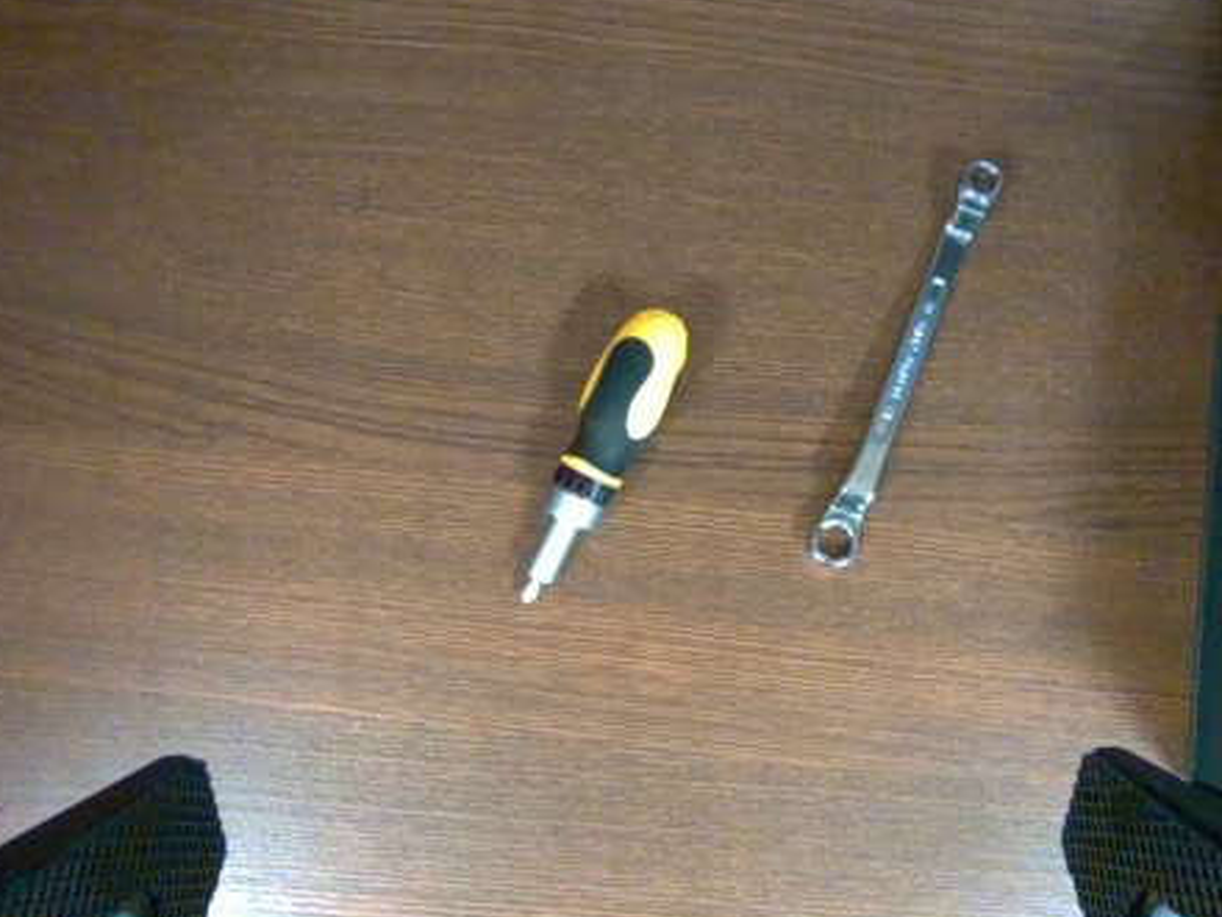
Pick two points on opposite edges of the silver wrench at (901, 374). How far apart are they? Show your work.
Actual size ≈ 16.7 cm
Opposite edges: (828, 562), (985, 161)
Size in pixels = √((985 − 828)² + (562 − 161)²) = 431 px
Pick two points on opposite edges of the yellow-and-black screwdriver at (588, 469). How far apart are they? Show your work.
Actual size ≈ 12.1 cm
Opposite edges: (523, 601), (667, 313)
Size in pixels = √((667 − 523)² + (601 − 313)²) = 322 px
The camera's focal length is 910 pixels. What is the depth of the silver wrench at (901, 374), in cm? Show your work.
Depth = focal length × actual size ÷ size in pixels = 910 × 16.7 ÷ 431 = 35.3 cm
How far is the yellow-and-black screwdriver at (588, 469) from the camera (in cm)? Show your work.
Depth = focal length × actual size ÷ size in pixels = 910 × 12.1 ÷ 322 = 34.2 cm
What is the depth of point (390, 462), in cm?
35.6
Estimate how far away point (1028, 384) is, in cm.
35.1
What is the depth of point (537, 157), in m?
0.362
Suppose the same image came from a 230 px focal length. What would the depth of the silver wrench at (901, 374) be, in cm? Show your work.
Depth = focal length × actual size ÷ size in pixels = 230 × 16.7 ÷ 431 = 8.9 cm
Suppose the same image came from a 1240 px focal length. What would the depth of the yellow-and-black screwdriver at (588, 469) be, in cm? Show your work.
Depth = focal length × actual size ÷ size in pixels = 1240 × 12.1 ÷ 322 = 46.6 cm
